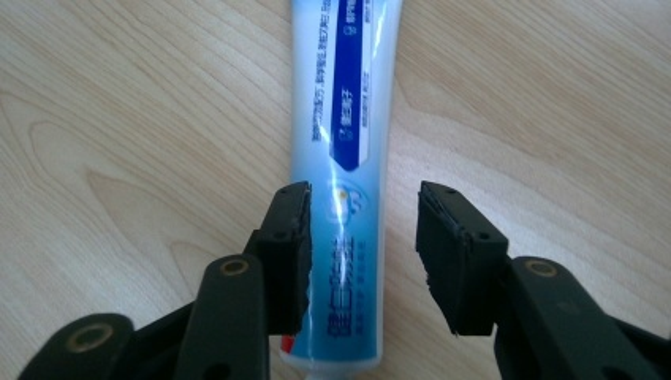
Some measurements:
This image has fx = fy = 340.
* **the spot at pixel (68, 151) to the spot at pixel (418, 352) dist (centimeters):** 19.1
* **the spot at pixel (440, 125) z-depth (centimeters):** 15.8
* **the spot at pixel (279, 281) depth from viewpoint (centimeters):** 7.5
* **the spot at pixel (132, 203) depth value (centimeters):** 16.3
* **lens-to-spot at pixel (418, 352) distance (centimeters):** 14.3
* **the spot at pixel (407, 70) camera range (centimeters):** 16.3
* **straight-line distance the spot at pixel (228, 203) to the spot at pixel (132, 203) (centimeters):** 4.7
